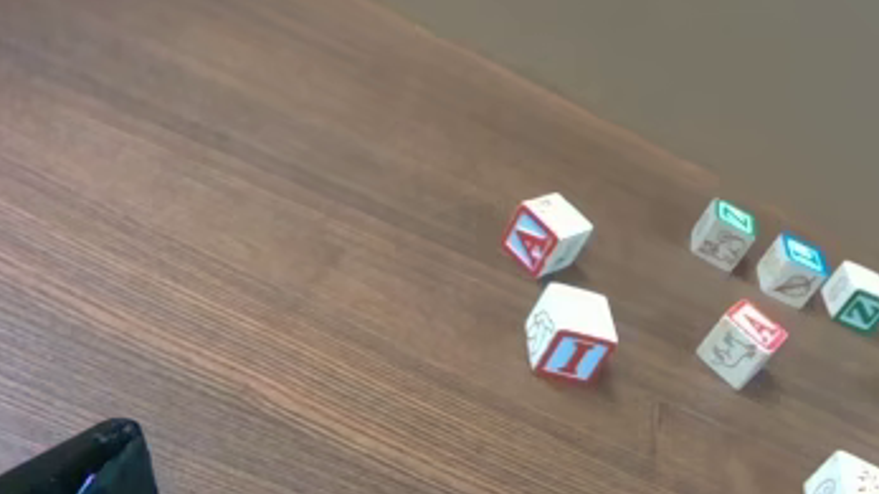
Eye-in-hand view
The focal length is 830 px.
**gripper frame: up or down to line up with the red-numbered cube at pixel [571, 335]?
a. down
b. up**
a

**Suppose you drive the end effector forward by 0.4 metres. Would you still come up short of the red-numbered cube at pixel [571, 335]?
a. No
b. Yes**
a

